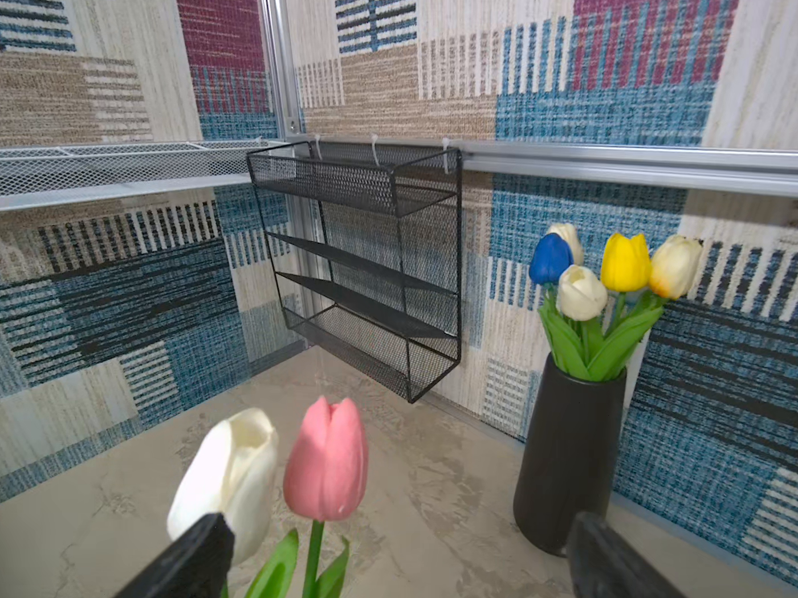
1. Horizontally in the camera view, the space between the pink tulip @ [328, 462] and the yellow tulip @ [624, 272] lies on which side of the yellow tulip @ [624, 272], right or left?
left
2. Picture this frame reflected across its vertical center line. On which side of the black vase @ [567, 469], left or right, does the pink tulip @ [328, 462] land?
right
3. With the picture turned half a revolution, where would the gripper lie relative to the blue tulip @ [552, 260], right or left?
right
4. Making a collage where they overlap and the real depth order is kept, which of the pink tulip @ [328, 462] or the blue tulip @ [552, 260] goes in front?
the pink tulip
